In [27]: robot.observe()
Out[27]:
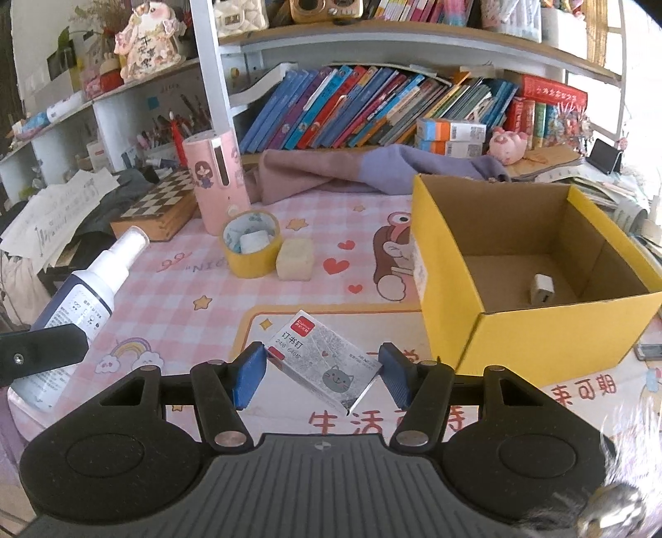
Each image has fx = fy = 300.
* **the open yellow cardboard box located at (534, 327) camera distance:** 17.0cm.
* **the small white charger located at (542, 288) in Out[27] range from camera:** 29.1cm.
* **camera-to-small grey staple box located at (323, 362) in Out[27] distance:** 13.6cm.
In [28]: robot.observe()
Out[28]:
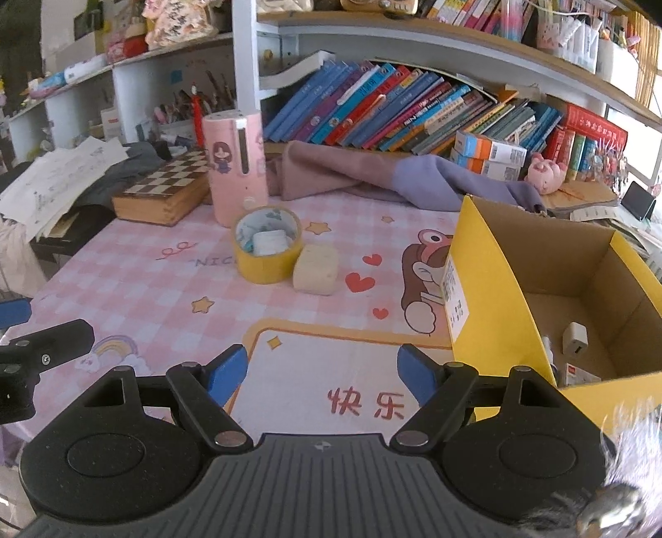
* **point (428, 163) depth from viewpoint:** 48.9cm.
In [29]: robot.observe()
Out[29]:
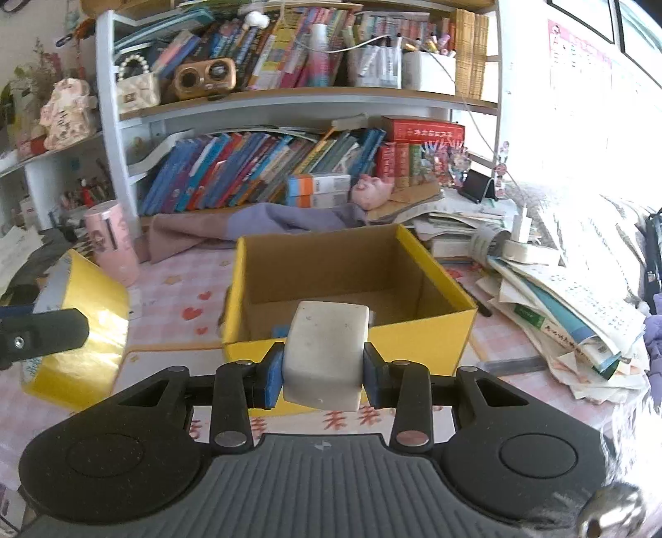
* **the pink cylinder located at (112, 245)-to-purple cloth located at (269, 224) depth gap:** 17.8cm.
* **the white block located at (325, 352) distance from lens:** 12.8cm.
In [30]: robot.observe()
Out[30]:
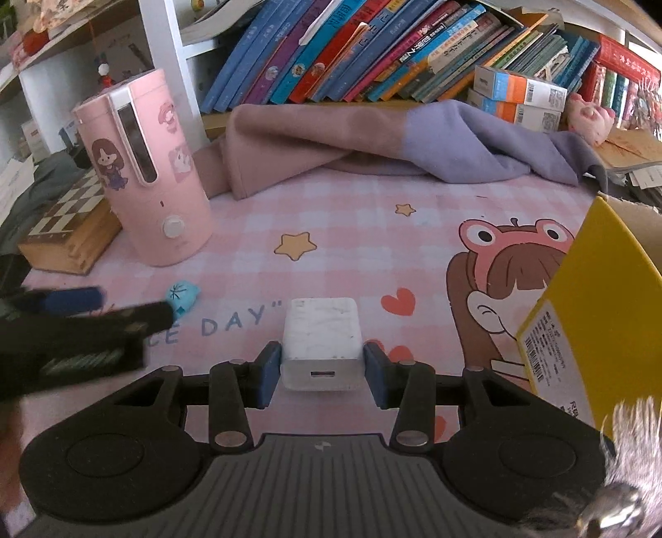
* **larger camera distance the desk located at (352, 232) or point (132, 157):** The desk located at (352, 232).
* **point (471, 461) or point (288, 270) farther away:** Point (288, 270).
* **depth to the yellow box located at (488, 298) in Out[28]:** 21.2cm.
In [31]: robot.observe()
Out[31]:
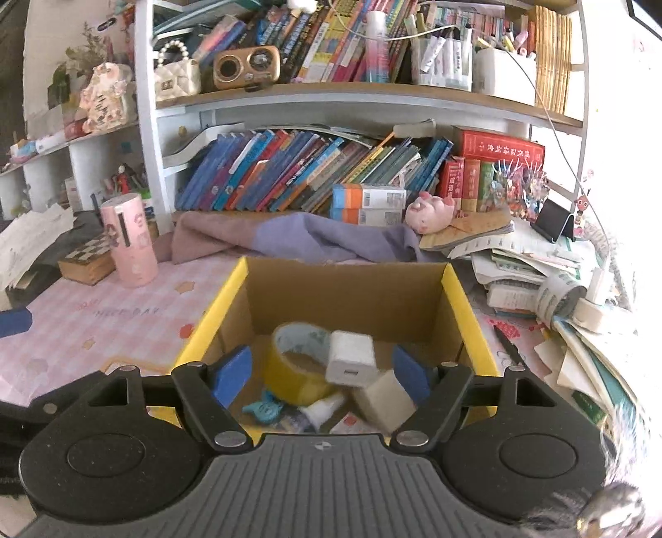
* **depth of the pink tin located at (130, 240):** 46.7cm.
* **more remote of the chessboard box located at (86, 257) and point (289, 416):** The chessboard box located at (86, 257).
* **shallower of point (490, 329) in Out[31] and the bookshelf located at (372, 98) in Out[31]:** Point (490, 329) in Out[31].
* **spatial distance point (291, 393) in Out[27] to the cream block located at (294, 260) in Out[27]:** 16.5cm.
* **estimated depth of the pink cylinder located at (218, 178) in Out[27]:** 42.9cm.
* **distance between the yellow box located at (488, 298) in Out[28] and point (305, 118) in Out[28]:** 54.4cm.
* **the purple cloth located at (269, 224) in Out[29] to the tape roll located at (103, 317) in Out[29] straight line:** 55.1cm.
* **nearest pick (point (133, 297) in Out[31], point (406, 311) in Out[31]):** Point (406, 311) in Out[31].
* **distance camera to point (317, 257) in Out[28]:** 34.1cm.
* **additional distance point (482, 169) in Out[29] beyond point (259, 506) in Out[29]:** 67.9cm.
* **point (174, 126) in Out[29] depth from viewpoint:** 80.4cm.
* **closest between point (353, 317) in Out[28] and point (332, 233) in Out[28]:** Point (353, 317) in Out[28].
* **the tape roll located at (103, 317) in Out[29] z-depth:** 12.2cm.
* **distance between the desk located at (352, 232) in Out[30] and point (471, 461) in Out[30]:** 23.2cm.
